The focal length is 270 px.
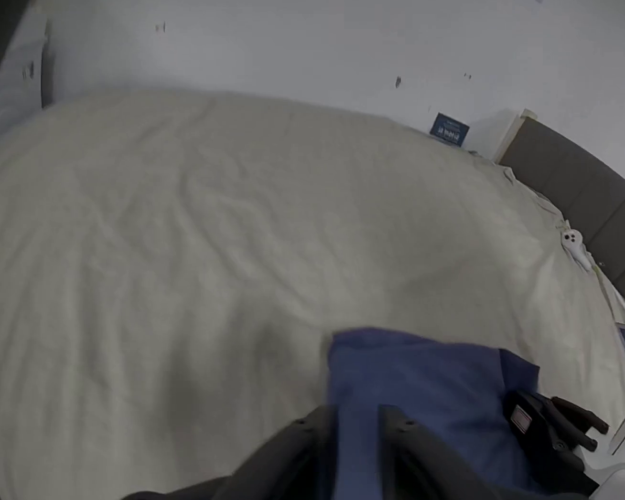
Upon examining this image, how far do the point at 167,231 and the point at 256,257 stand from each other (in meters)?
0.101

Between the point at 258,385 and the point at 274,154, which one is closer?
the point at 258,385

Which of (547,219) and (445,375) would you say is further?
(547,219)

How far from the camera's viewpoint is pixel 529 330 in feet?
0.886

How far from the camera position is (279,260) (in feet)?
0.876

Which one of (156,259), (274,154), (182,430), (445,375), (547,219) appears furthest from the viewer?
(547,219)

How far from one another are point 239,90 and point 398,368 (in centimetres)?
109.8

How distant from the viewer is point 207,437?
0.140 m

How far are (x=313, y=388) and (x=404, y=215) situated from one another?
0.978ft

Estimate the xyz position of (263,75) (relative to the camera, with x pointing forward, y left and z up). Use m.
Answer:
(0.909, 0.212, 0.668)

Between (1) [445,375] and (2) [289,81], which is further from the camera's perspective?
(2) [289,81]

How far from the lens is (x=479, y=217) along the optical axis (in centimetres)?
47.0

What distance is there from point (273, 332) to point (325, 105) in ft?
3.345

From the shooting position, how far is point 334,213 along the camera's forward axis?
350 millimetres

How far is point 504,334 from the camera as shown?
255 mm

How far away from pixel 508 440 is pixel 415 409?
0.098m

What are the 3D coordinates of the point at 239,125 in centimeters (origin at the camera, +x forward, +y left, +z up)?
(53.8, 16.2, 26.6)

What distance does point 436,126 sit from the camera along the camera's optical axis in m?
1.039

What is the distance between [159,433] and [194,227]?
200mm

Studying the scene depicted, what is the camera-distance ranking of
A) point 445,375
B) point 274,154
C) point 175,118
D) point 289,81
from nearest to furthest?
point 445,375, point 274,154, point 175,118, point 289,81

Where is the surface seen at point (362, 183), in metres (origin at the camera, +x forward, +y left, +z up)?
(0.440, -0.081, 0.113)

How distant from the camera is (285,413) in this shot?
0.537 ft

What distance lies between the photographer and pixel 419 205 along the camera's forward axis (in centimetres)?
43.3
